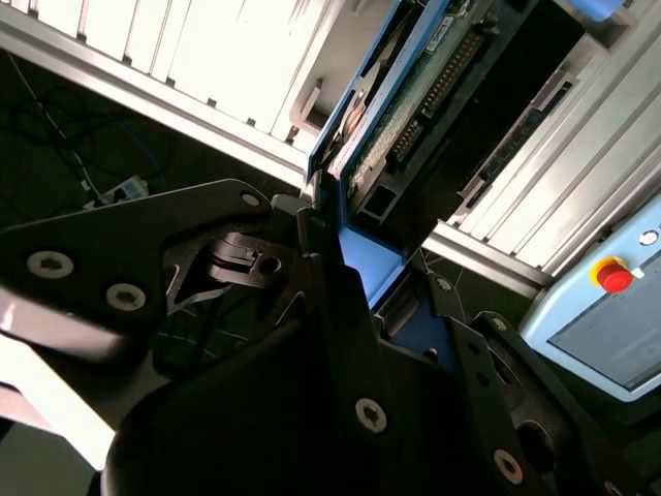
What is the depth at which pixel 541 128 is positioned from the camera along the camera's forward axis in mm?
391

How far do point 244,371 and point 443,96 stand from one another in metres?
0.089

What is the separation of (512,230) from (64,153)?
1335mm

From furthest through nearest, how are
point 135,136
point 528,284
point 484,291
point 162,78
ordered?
point 484,291
point 135,136
point 528,284
point 162,78

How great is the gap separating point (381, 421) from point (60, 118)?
146.1 centimetres

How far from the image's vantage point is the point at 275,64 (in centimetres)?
36.3

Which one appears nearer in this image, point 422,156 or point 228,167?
point 422,156

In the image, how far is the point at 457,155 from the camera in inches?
4.59

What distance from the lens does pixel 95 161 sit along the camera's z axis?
127.5cm

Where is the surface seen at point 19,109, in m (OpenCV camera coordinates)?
(-0.917, -0.405, 1.195)

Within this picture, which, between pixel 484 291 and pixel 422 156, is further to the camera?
pixel 484 291

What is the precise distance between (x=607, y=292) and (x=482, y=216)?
0.543 feet

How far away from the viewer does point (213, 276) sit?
0.344 feet

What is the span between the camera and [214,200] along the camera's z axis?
3.97 inches

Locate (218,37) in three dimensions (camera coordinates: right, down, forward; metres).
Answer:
(-0.096, -0.180, 0.352)

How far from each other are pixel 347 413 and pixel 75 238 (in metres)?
0.057

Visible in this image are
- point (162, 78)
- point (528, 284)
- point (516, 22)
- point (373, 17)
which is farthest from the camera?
point (528, 284)

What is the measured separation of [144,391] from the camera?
0.066 meters

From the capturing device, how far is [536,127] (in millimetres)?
356

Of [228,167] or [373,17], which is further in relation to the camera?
[228,167]

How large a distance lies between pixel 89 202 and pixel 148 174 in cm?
23.5

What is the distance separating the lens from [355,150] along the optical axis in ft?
0.500

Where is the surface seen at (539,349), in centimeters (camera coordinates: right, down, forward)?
(25.4, 12.6, 49.0)
